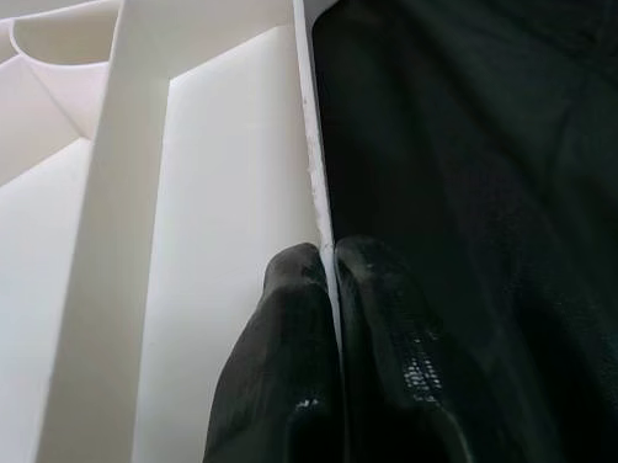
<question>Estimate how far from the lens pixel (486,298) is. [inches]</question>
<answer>5.0</answer>
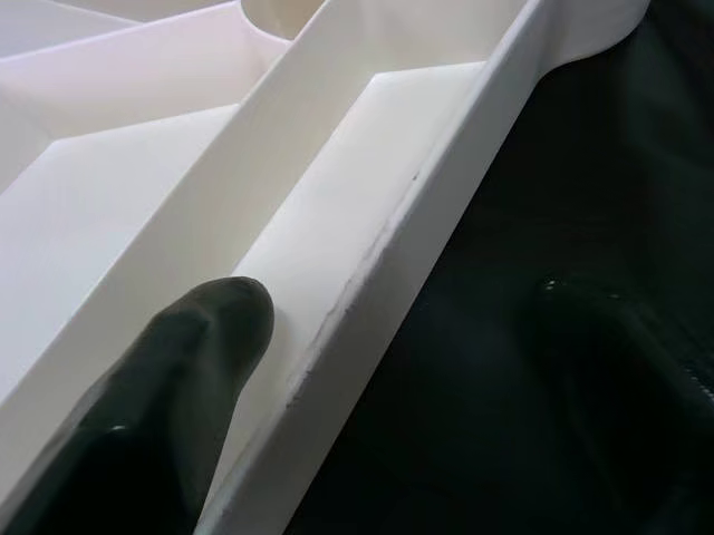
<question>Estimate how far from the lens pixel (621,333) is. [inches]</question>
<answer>2.7</answer>
